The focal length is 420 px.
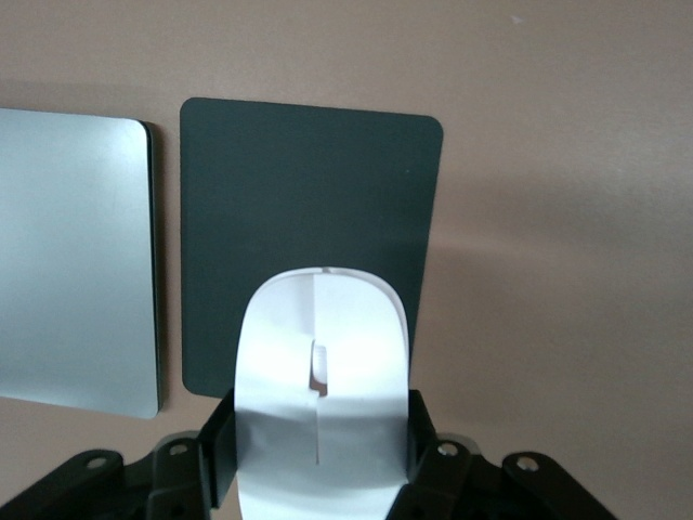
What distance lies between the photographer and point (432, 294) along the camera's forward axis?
267 millimetres

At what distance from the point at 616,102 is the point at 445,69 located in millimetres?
96

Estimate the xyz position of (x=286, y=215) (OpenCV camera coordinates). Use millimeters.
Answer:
(-40, -31, 264)

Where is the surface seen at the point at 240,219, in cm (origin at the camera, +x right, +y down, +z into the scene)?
(-7.0, -2.9, 26.8)

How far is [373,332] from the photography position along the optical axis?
5.06 inches

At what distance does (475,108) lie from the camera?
23.8cm

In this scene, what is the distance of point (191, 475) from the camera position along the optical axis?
99 mm

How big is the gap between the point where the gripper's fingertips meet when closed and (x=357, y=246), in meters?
0.12

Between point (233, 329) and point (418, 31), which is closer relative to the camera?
point (418, 31)

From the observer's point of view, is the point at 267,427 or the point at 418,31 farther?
the point at 418,31

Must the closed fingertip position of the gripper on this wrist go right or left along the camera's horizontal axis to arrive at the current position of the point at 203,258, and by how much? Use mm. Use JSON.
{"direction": "left", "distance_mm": 87}

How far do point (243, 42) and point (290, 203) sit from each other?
97mm

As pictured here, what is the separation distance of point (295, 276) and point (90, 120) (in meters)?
0.21

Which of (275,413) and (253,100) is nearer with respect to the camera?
(275,413)

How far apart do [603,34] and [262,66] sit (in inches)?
7.44

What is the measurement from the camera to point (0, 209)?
0.28m

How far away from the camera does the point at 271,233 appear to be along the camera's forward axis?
26.8cm

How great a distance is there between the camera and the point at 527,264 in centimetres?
25.6

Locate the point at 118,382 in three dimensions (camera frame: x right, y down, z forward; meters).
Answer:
(-0.168, 0.086, 0.303)

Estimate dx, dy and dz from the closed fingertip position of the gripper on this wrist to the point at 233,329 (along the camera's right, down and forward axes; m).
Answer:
(-0.070, -0.017, 0.124)

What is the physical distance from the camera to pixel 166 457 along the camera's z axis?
0.361 feet

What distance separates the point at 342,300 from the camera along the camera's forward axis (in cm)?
13.0

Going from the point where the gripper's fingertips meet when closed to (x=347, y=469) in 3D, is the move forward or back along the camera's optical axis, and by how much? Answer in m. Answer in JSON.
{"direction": "back", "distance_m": 0.034}

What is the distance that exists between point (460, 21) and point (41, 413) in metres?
0.41

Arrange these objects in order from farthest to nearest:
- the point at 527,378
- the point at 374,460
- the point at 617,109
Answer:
the point at 527,378 > the point at 617,109 > the point at 374,460

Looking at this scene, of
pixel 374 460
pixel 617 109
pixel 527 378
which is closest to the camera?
pixel 374 460

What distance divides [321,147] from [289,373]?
0.524 feet
